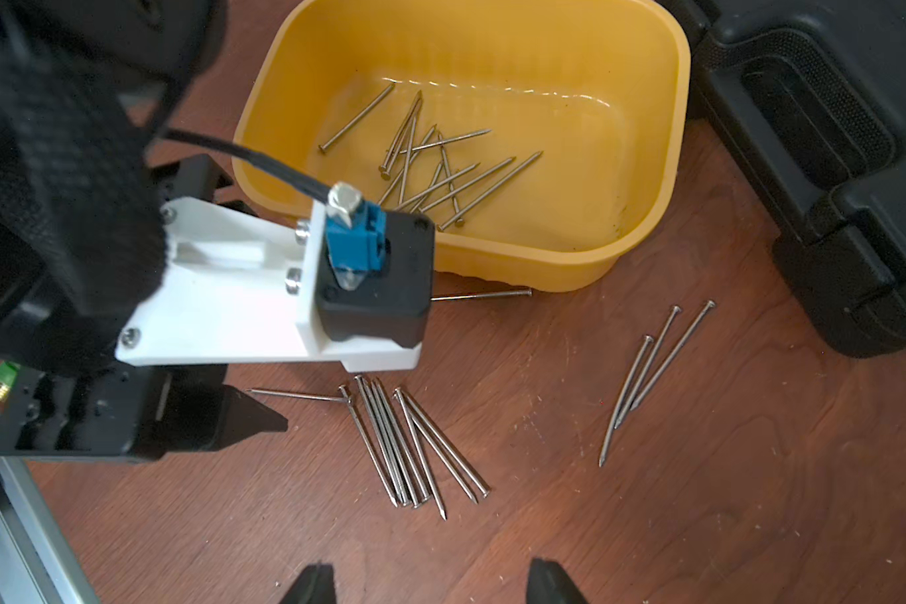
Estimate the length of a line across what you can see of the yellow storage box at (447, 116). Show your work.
Actual size ~ 24.4 cm
Edge pixels: (255, 82), (679, 158)
Apparent size = sqrt((679 - 255)**2 + (158 - 82)**2) = 431 px
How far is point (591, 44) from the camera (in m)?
0.272
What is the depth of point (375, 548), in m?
0.247
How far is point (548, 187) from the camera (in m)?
0.290
